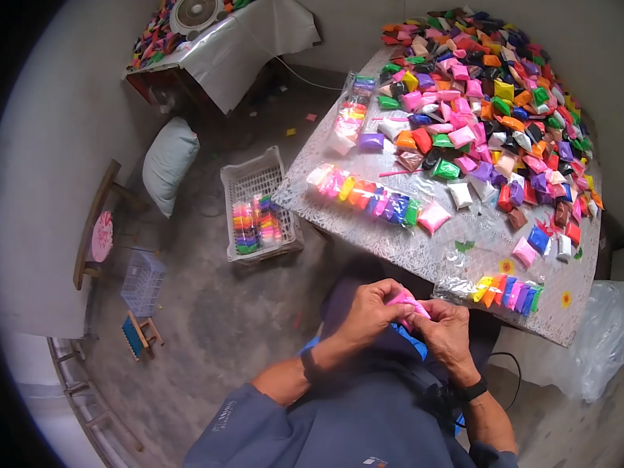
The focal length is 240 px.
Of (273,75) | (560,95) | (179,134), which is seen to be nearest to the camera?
(560,95)

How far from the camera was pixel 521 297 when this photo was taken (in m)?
0.35

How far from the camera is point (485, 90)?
17.13 inches

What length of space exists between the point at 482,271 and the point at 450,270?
83 millimetres

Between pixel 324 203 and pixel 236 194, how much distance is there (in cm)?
92.8

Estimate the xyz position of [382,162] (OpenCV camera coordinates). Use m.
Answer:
(0.164, -0.173, 0.541)

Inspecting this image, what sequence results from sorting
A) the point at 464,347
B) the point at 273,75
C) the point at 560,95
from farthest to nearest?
1. the point at 273,75
2. the point at 560,95
3. the point at 464,347

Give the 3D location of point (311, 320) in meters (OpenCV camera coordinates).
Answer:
(-0.010, 0.420, 1.121)

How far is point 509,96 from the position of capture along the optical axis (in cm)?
39.2

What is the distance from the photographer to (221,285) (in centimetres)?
121.0

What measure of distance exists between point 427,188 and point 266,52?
115.9cm

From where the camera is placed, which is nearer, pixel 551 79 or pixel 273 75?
pixel 551 79

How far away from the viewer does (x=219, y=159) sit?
155.0 centimetres

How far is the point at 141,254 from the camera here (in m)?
1.34

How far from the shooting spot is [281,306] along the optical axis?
1.13 meters

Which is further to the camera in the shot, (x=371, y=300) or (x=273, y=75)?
(x=273, y=75)

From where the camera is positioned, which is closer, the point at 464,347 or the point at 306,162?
the point at 464,347

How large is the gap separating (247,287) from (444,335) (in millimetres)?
1043

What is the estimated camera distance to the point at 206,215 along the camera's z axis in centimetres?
144.7

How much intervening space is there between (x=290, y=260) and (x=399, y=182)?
762mm

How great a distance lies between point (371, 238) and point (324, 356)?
275 millimetres

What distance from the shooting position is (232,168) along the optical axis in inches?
50.62

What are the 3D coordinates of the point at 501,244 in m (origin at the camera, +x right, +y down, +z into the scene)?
(0.427, 0.024, 0.423)
